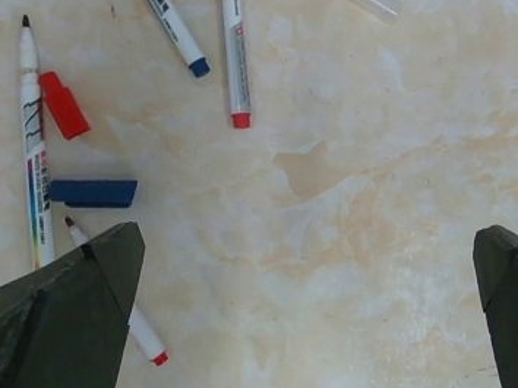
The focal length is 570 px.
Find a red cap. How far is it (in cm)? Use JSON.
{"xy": [59, 100], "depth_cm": 28.2}
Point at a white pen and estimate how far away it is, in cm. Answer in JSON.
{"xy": [234, 43], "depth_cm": 30.2}
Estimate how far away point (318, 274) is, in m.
0.314
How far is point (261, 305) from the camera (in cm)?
30.7
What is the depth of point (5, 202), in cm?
28.4
